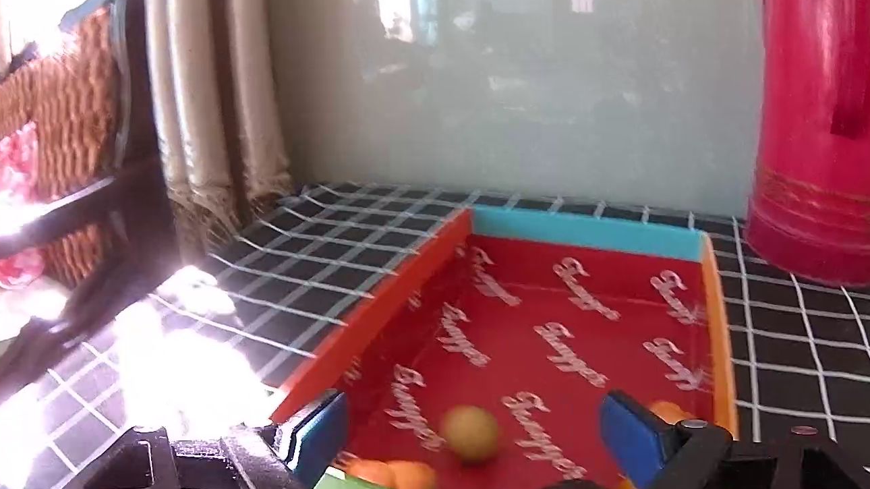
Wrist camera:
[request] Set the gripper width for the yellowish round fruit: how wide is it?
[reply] 2.5 centimetres
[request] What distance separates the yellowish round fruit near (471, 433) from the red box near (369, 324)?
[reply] 7.4 centimetres
